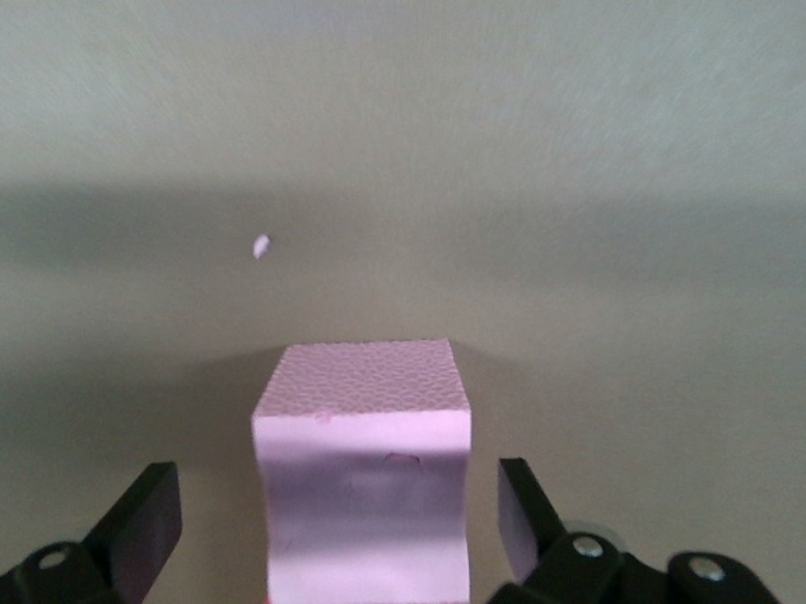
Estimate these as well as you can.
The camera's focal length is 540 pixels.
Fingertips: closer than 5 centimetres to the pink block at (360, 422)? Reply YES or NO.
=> YES
